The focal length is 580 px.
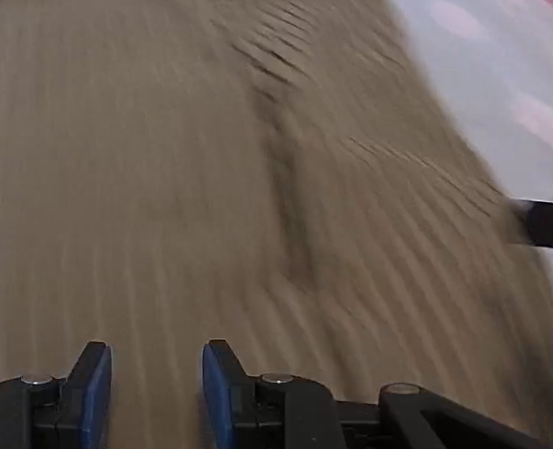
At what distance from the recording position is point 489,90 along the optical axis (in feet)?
1.500

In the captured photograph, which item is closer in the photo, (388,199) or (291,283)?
(291,283)

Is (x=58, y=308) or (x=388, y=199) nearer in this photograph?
(x=58, y=308)

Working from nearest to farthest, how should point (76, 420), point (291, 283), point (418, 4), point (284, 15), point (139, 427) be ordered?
point (76, 420) < point (139, 427) < point (291, 283) < point (284, 15) < point (418, 4)

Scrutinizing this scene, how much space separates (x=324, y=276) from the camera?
234 millimetres

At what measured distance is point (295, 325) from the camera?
0.695 ft

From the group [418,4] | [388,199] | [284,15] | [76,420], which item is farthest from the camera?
[418,4]

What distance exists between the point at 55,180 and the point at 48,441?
0.150 metres

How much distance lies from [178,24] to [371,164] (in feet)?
0.437

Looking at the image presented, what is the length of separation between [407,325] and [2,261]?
0.161 meters

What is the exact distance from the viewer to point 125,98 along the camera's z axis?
0.833 ft

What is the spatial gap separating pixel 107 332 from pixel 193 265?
42 millimetres

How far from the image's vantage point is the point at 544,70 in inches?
21.13

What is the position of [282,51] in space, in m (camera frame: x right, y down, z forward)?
(0.006, -0.100, 0.327)

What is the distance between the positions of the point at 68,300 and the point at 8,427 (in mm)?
116

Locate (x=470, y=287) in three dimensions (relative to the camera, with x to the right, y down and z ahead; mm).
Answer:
(91, 29, 258)

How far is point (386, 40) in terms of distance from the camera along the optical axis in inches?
15.33

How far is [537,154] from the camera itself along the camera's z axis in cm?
41.9

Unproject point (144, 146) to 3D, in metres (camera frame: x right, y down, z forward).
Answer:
(-0.055, -0.033, 0.237)

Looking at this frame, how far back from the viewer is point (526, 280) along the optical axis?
27.8 centimetres

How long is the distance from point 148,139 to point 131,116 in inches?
0.65

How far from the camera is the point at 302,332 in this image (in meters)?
0.211

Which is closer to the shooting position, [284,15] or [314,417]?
[314,417]
